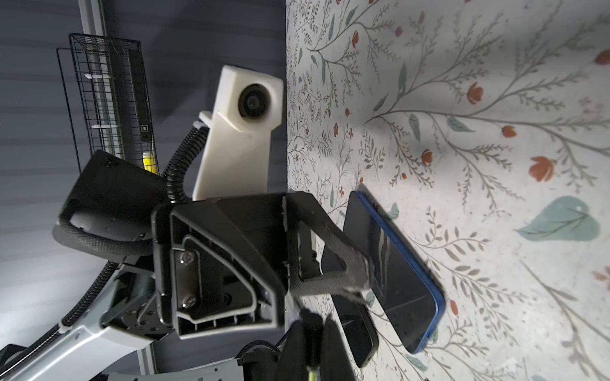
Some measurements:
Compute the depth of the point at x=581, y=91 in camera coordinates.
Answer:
Looks like 4.1 in.
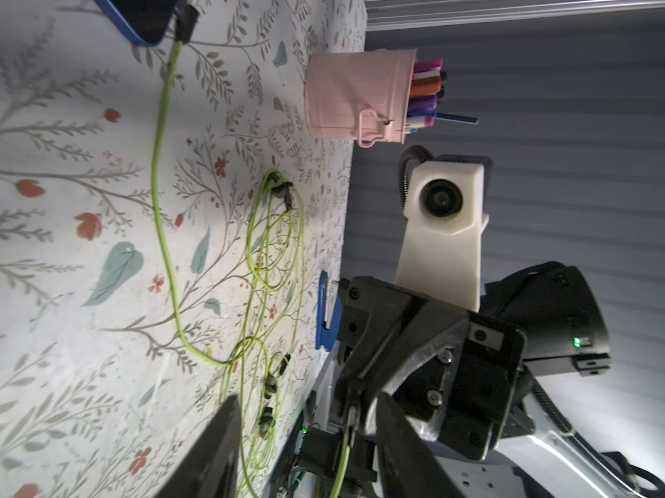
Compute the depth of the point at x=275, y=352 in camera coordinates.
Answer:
Looks like 13.8 in.
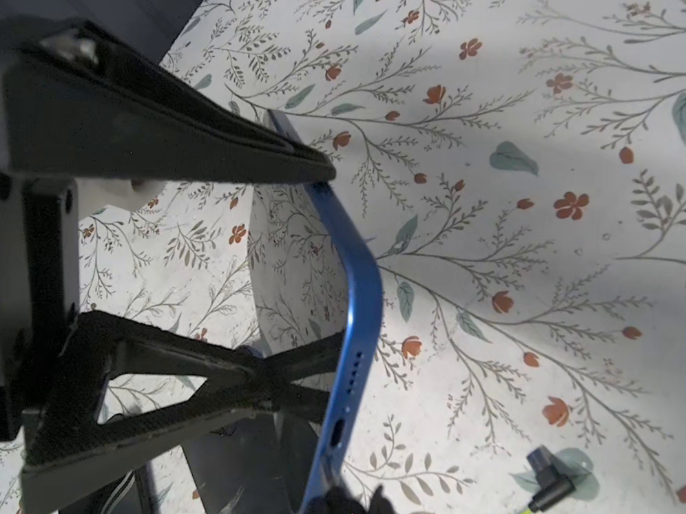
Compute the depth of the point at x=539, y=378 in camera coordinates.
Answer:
Looks like 8.3 in.
